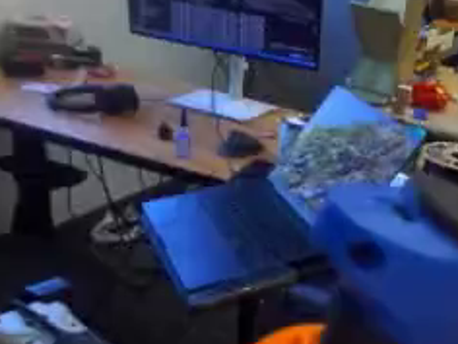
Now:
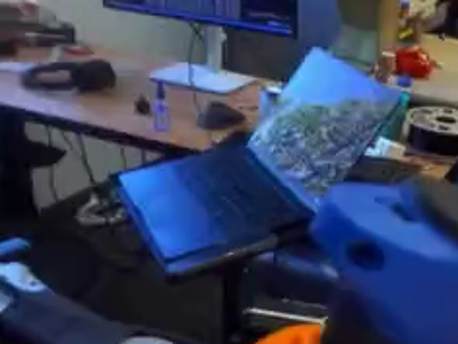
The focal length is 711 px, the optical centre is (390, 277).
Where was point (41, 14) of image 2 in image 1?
[69, 37]
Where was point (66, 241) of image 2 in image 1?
[84, 261]
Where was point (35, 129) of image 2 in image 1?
[57, 150]
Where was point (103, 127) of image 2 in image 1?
[127, 152]
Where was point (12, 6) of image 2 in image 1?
[41, 29]
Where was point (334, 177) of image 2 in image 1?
hidden
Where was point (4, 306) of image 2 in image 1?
out of view
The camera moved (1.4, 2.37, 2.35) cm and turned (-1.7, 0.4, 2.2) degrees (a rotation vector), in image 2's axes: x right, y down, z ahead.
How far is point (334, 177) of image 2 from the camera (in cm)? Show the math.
Match in image 1: hidden, so can't triangulate
Depth ≈ 115.2 cm
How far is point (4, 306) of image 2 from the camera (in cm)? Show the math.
Match in image 1: out of view, so can't triangulate
Depth ≈ 46.9 cm
